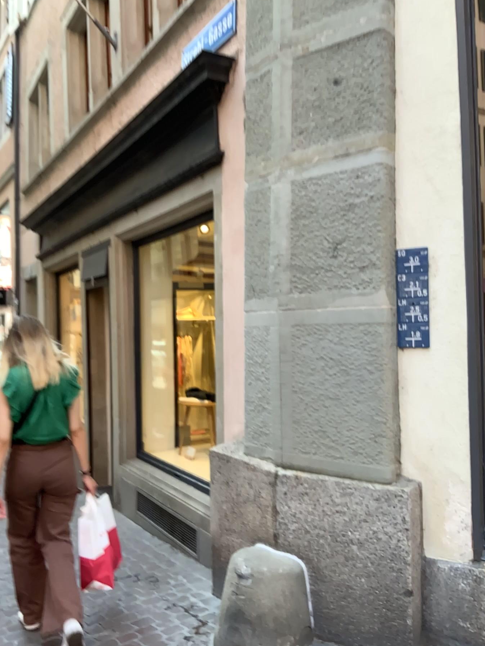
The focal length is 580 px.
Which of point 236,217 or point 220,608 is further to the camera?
point 236,217

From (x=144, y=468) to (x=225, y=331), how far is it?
200 cm

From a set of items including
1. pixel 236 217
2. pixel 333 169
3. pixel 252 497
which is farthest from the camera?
pixel 236 217

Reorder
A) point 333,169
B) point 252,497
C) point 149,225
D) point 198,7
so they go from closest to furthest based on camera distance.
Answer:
point 333,169 < point 252,497 < point 198,7 < point 149,225

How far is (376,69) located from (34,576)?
2.92 meters

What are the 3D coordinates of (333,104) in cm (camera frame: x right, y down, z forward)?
(43, -103, 273)

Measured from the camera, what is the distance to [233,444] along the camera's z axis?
334 cm

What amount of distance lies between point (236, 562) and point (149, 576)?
1.14 meters

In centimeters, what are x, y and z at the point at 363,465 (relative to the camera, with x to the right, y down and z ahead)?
(54, 64, 262)

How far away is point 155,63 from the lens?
435cm

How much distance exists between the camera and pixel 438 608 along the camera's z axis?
254cm

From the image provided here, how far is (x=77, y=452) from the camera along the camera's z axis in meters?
2.95

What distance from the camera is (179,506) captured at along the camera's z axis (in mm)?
4202

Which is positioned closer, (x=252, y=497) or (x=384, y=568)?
(x=384, y=568)

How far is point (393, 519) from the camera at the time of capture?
254 cm

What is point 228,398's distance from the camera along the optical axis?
3414 millimetres

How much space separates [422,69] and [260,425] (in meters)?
1.90

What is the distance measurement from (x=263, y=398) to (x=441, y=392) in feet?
2.97

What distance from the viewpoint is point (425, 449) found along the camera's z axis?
260 cm

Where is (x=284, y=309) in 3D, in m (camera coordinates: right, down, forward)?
(0.21, -0.07, 2.86)

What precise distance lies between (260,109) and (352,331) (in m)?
1.31

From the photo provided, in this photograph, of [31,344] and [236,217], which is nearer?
[31,344]

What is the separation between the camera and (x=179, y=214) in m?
4.29
